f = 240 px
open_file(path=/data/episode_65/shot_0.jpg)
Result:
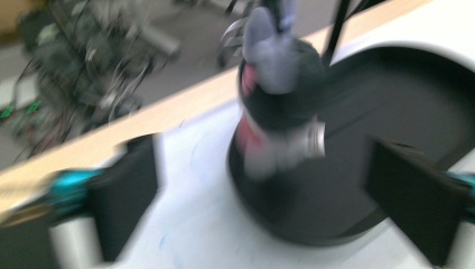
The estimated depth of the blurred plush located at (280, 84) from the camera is 0.15 m.
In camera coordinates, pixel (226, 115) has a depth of 0.29 m.
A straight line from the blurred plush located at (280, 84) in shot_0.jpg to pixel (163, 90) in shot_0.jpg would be 1.27 m long.
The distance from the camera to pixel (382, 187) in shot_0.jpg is 0.09 m.
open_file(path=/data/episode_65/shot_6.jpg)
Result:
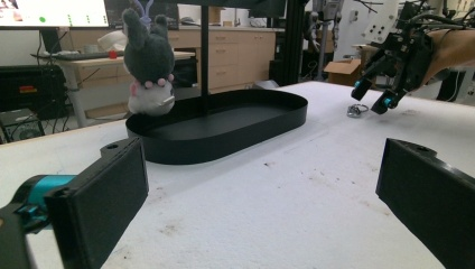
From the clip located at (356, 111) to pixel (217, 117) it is 0.25 m.
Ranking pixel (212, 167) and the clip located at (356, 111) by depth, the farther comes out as the clip located at (356, 111).
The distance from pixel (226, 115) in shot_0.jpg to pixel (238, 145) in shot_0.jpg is 0.07 m.
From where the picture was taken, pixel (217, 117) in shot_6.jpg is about 0.41 m away.
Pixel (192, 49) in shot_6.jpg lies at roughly 2.60 m from the camera.
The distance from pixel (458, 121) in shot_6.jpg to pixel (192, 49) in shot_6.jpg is 2.50 m.
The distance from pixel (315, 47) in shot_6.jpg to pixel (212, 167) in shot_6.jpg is 3.73 m.
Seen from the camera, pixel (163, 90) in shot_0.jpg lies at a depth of 1.33 m.
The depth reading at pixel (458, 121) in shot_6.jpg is 0.41 m.
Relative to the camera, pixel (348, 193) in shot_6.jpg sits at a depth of 0.22 m.
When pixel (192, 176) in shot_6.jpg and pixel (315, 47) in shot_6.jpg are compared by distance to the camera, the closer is pixel (192, 176) in shot_6.jpg.
